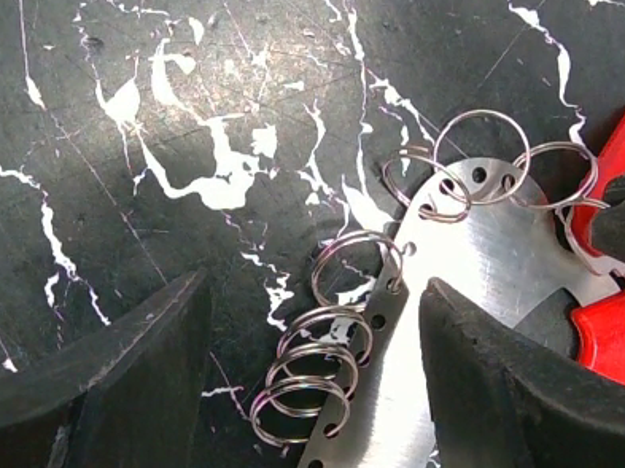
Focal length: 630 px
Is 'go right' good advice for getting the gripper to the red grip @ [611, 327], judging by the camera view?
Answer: yes
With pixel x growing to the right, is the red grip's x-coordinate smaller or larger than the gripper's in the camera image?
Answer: larger
